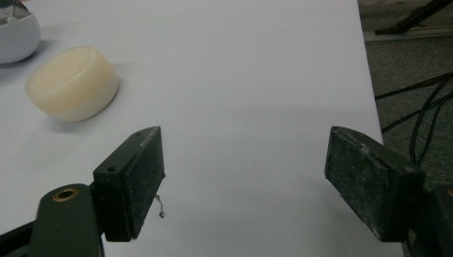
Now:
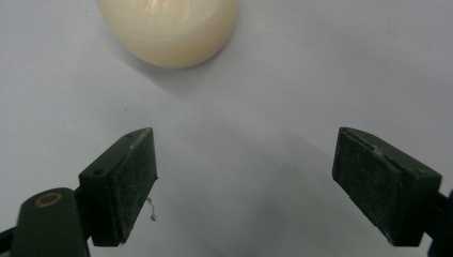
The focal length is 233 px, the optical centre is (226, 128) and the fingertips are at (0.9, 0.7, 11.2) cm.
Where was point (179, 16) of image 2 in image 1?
[75, 61]
